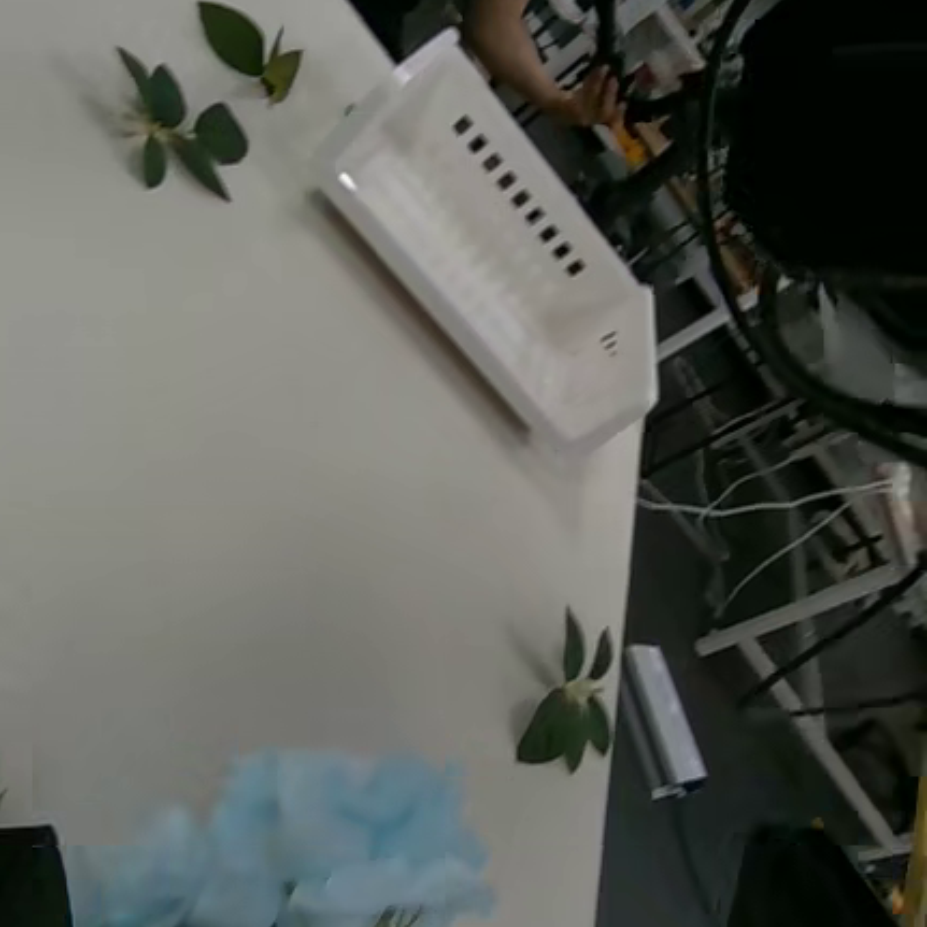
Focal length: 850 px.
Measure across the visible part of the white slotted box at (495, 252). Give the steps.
Real size ~ 36.2 cm
Edges: (372, 92), (628, 425)
Apparent size = sqrt((628 - 372)**2 + (425 - 92)**2) = 420 px
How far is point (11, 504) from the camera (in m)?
0.367
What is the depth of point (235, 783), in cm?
32.5
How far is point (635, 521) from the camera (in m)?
2.984
